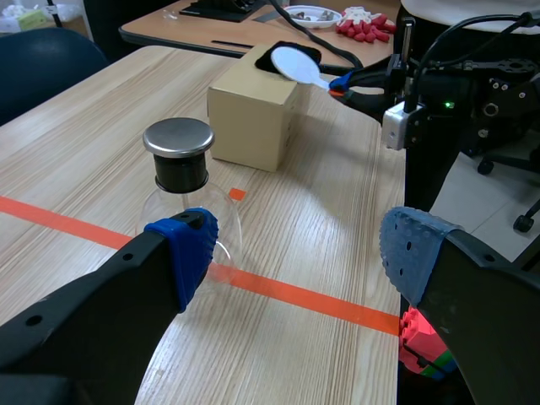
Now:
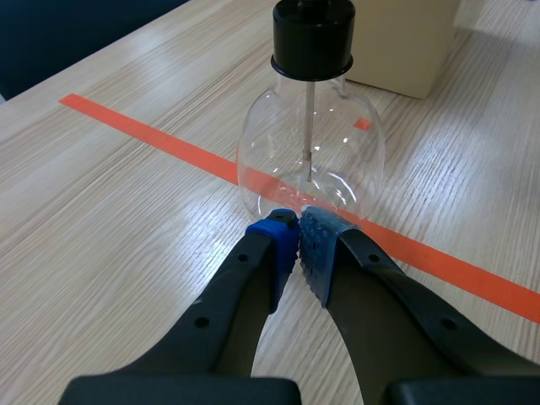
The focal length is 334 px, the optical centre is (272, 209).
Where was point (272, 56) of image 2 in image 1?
[156, 177]
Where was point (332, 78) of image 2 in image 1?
[196, 190]
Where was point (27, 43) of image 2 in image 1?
out of view
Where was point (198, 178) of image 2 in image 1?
[103, 254]
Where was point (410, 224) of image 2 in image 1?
[268, 267]
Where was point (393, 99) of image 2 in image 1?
[253, 174]
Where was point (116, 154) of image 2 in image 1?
[19, 241]
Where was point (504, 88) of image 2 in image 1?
[327, 160]
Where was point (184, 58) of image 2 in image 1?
[75, 144]
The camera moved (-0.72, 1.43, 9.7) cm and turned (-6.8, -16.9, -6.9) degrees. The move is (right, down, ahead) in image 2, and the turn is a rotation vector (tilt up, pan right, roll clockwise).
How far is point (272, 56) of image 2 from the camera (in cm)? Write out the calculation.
Same point in image 1: (156, 177)
Lens distortion: small
Corrected for the turn = (156, 177) rotated by (6.8, 16.9, 6.9) degrees = (264, 131)
Parallax in y = 131 - 56 = 75 px
Pixels from centre = 131 - 209 = -78 px
Depth = (focal length · move down - pixels from centre · move ahead) / parallax = (334 · 1.43 - (-78) · 9.7) / 75 = (477.62 - (-756.6)) / 75 = 1234.22 / 75 = 16.5 cm
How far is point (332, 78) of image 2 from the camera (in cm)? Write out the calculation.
Same point in image 1: (196, 190)
Lens distortion: small
Corrected for the turn = (196, 190) rotated by (6.8, 16.9, 6.9) degrees = (301, 147)
Parallax in y = 147 - 78 = 69 px
Pixels from centre = 147 - 209 = -62 px
Depth = (focal length · move down - pixels from centre · move ahead) / parallax = (334 · 1.43 - (-62) · 9.7) / 69 = (477.62 - (-601.4)) / 69 = 1079.02 / 69 = 15.6 cm
